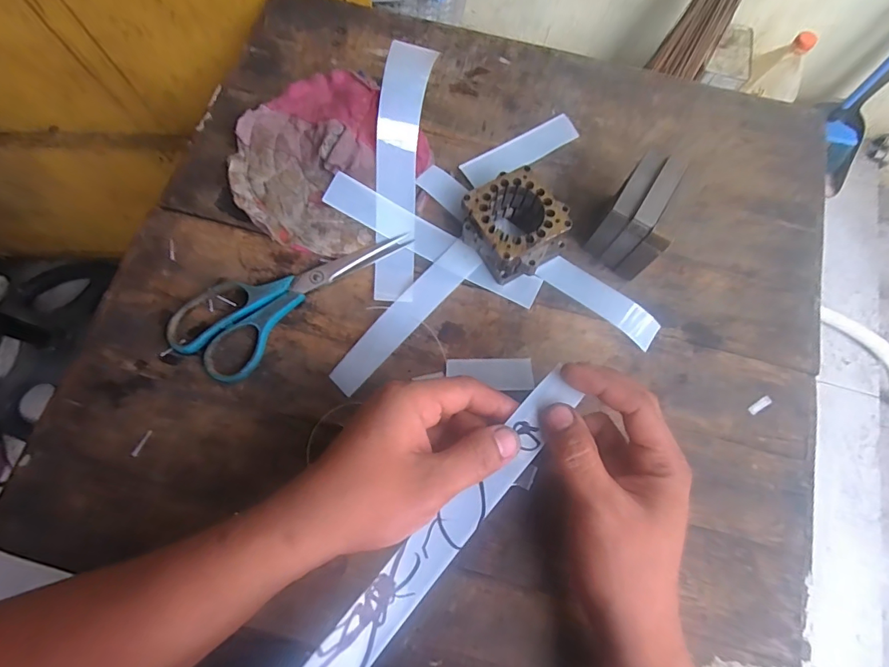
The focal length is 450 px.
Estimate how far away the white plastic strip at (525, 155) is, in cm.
41.5
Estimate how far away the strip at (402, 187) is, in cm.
35.8
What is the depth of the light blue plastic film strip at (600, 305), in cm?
38.2
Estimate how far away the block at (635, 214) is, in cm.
36.6
